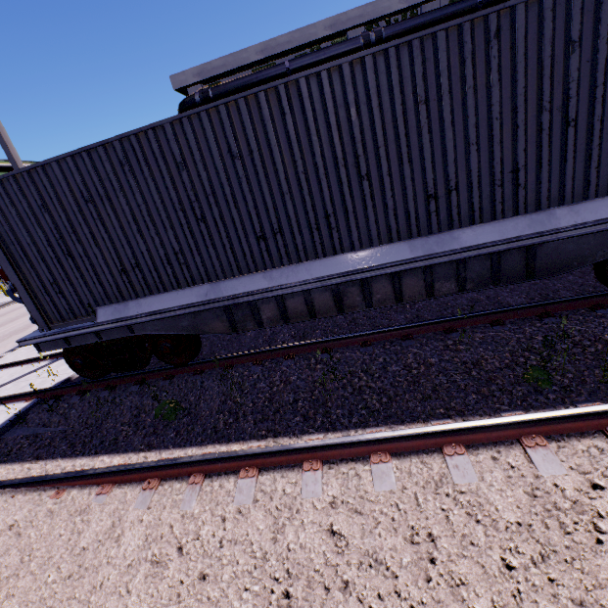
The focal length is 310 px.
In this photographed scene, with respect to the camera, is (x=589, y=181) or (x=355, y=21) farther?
(x=355, y=21)

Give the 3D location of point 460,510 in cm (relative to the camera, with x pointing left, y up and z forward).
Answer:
(-132, -174, 265)

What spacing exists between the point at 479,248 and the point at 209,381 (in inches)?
192

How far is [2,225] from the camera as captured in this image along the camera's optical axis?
528cm

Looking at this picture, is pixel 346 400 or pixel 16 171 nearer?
pixel 346 400

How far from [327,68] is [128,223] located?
368 cm

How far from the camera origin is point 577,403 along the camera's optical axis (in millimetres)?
3277

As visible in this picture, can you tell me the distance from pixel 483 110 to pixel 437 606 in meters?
4.99

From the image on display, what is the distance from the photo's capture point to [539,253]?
4.36m

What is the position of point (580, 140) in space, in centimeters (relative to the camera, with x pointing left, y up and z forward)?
(-345, 204, 390)

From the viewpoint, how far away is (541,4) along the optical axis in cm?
345

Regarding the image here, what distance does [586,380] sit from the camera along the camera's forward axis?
11.9ft

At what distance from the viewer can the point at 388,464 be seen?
3158 mm

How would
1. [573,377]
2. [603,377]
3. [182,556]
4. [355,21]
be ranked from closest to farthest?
[182,556], [603,377], [573,377], [355,21]

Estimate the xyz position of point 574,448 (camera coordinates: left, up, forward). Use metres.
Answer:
(-2.48, -1.33, 2.87)

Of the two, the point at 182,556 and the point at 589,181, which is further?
the point at 589,181

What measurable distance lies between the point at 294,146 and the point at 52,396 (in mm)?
7089

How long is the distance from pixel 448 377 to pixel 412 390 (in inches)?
21.8

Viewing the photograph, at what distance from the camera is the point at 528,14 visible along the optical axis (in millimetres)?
3509

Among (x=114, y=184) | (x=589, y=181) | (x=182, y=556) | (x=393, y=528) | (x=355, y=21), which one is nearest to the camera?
(x=393, y=528)

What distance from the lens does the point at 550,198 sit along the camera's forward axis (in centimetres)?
418

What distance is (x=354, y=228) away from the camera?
4.60 meters

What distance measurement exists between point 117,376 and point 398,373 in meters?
5.54
